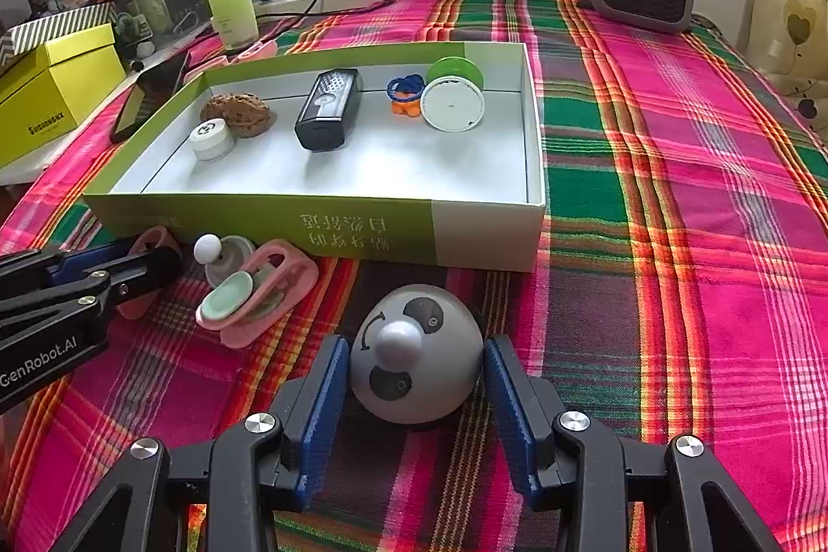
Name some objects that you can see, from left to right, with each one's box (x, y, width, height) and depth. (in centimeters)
- green and white box: [84, 42, 462, 229], 18.8 cm
- black smartphone: [110, 49, 79, 95], 33.6 cm
- round white lid: [189, 118, 38, 33], 21.7 cm
- pink plastic clip: [196, 239, 123, 110], 14.5 cm
- black rectangular device: [295, 69, 68, 83], 20.0 cm
- round white lid: [420, 76, 65, 56], 19.7 cm

